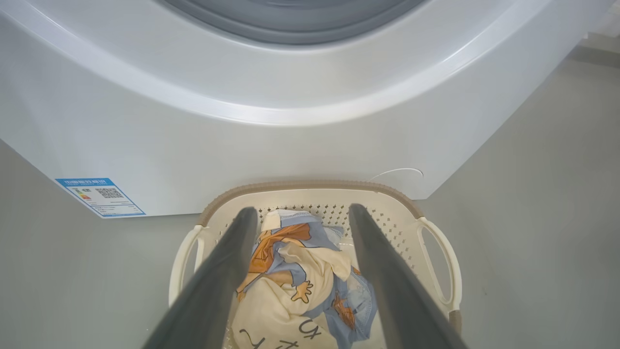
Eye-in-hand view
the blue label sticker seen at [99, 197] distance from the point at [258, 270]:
10.0 inches
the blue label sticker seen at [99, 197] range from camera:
13.2 inches
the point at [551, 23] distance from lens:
7.9 inches
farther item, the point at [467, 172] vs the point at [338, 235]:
the point at [467, 172]
